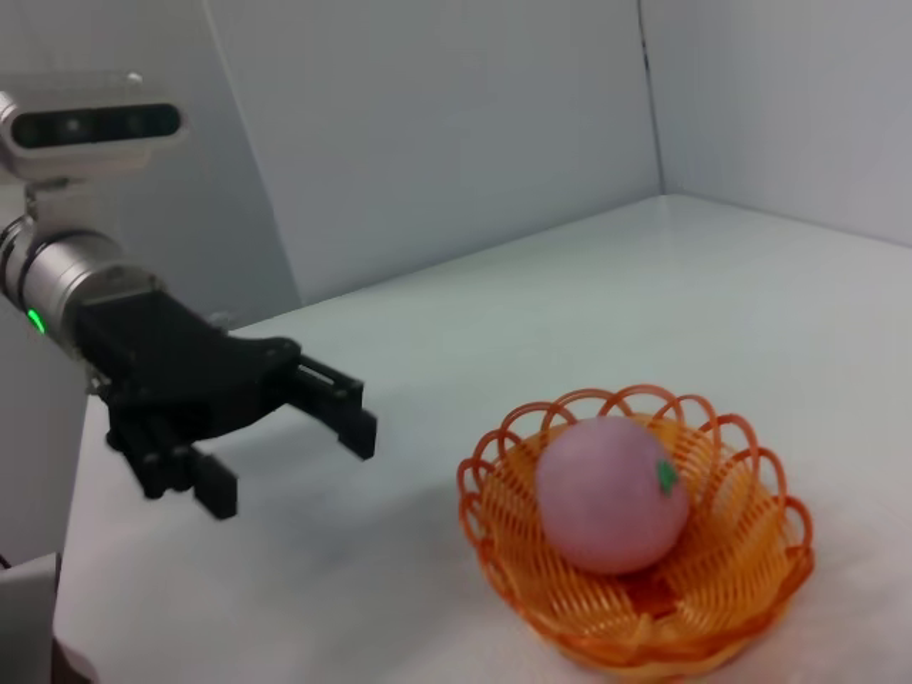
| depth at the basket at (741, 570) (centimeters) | 33 |
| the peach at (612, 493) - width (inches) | 2 |
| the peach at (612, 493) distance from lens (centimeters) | 33 |
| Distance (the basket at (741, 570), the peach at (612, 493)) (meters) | 0.06 |
